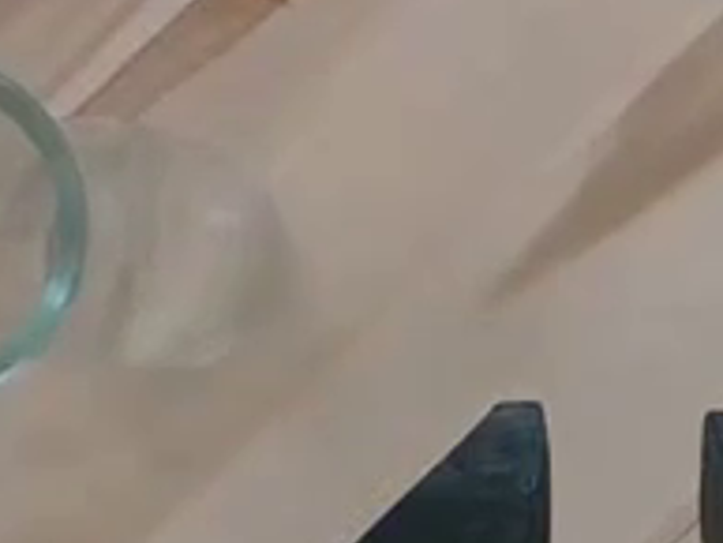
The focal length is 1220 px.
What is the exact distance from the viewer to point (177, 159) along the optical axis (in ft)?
1.011

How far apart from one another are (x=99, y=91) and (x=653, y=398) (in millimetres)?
157

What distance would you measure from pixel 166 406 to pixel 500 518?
0.234 metres

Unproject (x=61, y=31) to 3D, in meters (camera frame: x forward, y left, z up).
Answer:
(0.310, 0.072, 0.059)

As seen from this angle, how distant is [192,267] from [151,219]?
0.016 m

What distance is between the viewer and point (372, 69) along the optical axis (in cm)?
30.5

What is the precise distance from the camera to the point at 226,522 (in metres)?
0.307

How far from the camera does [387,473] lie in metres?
0.305

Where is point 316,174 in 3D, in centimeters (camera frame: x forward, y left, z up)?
(30.6, 1.0, 2.4)

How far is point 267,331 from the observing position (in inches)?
12.07

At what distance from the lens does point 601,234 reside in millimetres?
301

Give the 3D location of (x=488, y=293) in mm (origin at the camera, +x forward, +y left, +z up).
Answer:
(303, -33, -6)

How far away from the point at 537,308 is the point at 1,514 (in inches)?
5.53

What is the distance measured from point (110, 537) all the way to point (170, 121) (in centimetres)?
10.3

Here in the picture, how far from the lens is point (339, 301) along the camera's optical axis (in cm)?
30.5

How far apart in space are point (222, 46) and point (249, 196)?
3.8 cm

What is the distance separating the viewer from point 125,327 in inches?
12.15

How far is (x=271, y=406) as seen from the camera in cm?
30.6
